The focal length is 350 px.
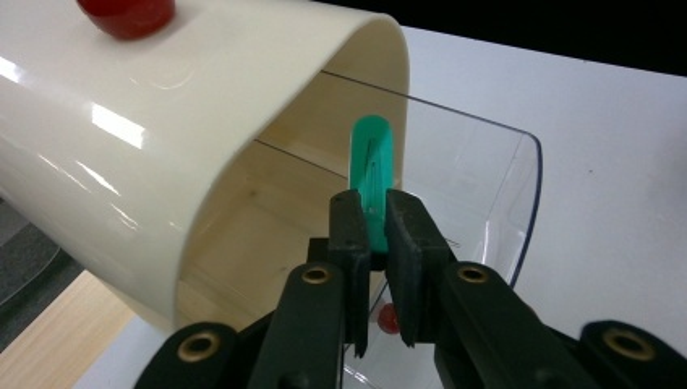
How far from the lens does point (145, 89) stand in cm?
9.1

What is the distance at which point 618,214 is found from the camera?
0.932 feet

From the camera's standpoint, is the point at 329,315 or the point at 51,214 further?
the point at 51,214

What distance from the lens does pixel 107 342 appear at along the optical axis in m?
0.293

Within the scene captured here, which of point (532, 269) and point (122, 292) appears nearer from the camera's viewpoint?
point (122, 292)

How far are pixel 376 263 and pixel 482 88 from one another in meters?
0.348

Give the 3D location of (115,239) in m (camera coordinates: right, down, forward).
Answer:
(-0.055, 0.011, 0.085)

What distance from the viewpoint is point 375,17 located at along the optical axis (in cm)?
10.3

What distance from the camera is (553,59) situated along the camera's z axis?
39.4 cm

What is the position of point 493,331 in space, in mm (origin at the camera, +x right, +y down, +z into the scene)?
(24, 22, 55)

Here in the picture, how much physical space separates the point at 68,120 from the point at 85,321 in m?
0.297

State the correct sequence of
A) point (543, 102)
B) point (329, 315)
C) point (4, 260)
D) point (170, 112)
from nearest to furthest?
point (329, 315) → point (170, 112) → point (543, 102) → point (4, 260)

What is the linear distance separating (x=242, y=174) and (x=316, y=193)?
0.257ft

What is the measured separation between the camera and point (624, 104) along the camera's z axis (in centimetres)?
34.3

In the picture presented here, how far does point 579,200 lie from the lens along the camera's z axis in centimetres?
29.6

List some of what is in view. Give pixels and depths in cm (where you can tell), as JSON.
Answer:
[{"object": "clear plastic wall", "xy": [494, 185]}, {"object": "raised cream lid", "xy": [203, 145], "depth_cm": 7.7}, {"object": "green stick", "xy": [373, 162], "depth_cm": 12.2}]

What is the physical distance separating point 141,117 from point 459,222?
0.876ft

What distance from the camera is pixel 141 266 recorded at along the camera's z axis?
8.1 centimetres
